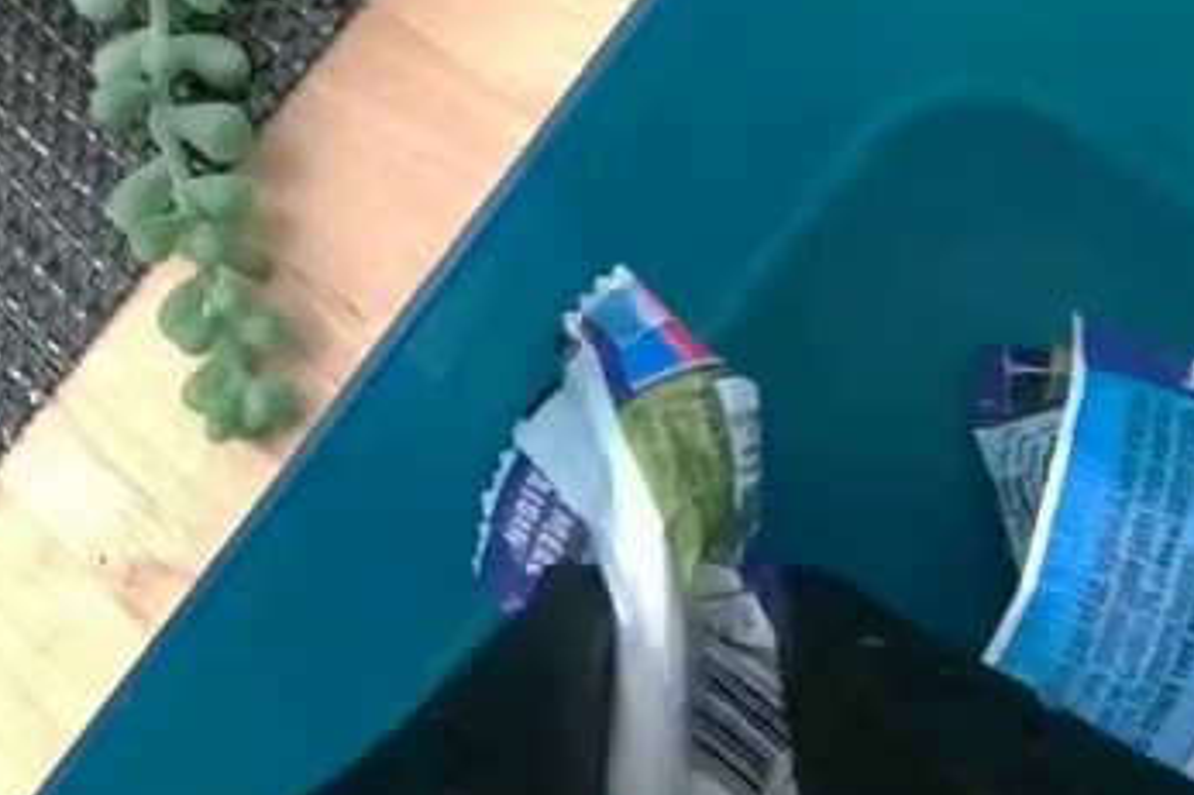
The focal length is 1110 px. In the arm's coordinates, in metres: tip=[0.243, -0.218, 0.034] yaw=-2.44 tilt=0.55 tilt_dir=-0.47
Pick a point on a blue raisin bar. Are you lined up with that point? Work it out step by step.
Blue raisin bar: at (1188, 569)
Where the gripper would land: (697, 607)
Offset right in the picture ≈ 0.046 m
Offset up in the picture ≈ 0.005 m
Picture right, in the arm's axes = (cos(yaw), sin(yaw)) = (cos(-2.44), sin(-2.44)) = (-0.764, -0.645)
Picture up, in the arm's axes = (-sin(yaw), cos(yaw)) = (0.645, -0.764)
Move = offset right × picture right + offset up × picture up = 0.046 × (-0.764, -0.645) + 0.005 × (0.645, -0.764) = (-0.032, -0.033) m
Target = tip + move = (0.243, -0.218) + (-0.032, -0.033) = (0.211, -0.251) m
Distance to move = √((-0.032)² + (-0.033)²) = 0.046 m
Lined up (within 0.02 m)? 0.046 ≥ 0.02, so no
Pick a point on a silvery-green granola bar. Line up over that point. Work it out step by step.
Silvery-green granola bar: at (665, 483)
Where the gripper would land: (697, 607)
Offset right in the picture ≈ -0.002 m
Offset up in the picture ≈ 0.012 m
Picture right, in the arm's axes = (cos(yaw), sin(yaw)) = (cos(-2.44), sin(-2.44)) = (-0.764, -0.645)
Picture up, in the arm's axes = (-sin(yaw), cos(yaw)) = (0.645, -0.764)
Move = offset right × picture right + offset up × picture up = -0.002 × (-0.764, -0.645) + 0.012 × (0.645, -0.764) = (0.009, -0.008) m
Target = tip + move = (0.243, -0.218) + (0.009, -0.008) = (0.252, -0.226) m
Distance to move = √(0.009² + (-0.008)²) = 0.012 m
Lined up already (within 0.02 m)? 0.012 < 0.02, so yes
